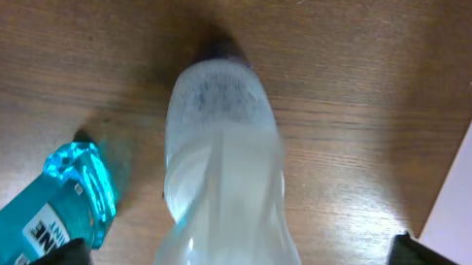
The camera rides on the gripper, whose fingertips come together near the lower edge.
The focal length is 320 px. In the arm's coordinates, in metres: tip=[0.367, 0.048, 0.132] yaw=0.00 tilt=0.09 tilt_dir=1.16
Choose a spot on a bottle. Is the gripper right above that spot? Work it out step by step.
Bottle: at (61, 210)
Spot straight below the gripper: (234, 118)
Error right in the picture ≈ -0.097 m
Error up in the picture ≈ -0.034 m
Picture right, in the arm's axes = (cos(yaw), sin(yaw)) = (cos(0.00), sin(0.00)) = (1.000, 0.000)
Picture up, in the arm's axes = (-sin(yaw), cos(yaw)) = (0.000, 1.000)
Move = error right × picture right + error up × picture up = -0.097 × (1.000, 0.000) + (-0.034) × (0.000, 1.000) = (-0.097, -0.034) m
Goal = tip + move = (0.367, 0.048) + (-0.097, -0.034) = (0.270, 0.014) m
Length of the move = √((-0.097)² + (-0.034)²) = 0.103 m
Lined up (within 0.02 m)? 0.103 ≥ 0.02, so no
